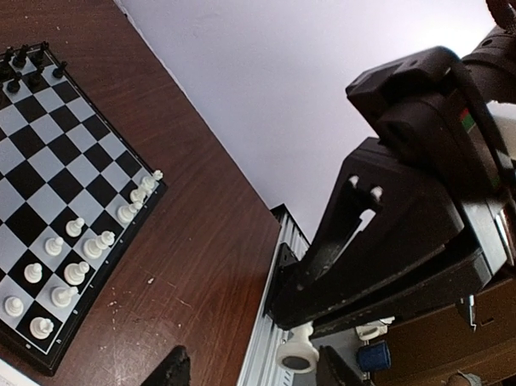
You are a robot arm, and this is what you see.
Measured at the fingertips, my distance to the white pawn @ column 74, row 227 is 22 centimetres.
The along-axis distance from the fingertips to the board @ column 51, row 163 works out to 18 centimetres.
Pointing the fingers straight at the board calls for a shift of 21 centimetres to the left and 3 centimetres up.
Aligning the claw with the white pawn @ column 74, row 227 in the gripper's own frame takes 17 centimetres to the left and 2 centimetres down.
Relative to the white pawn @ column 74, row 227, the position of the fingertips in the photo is lower.
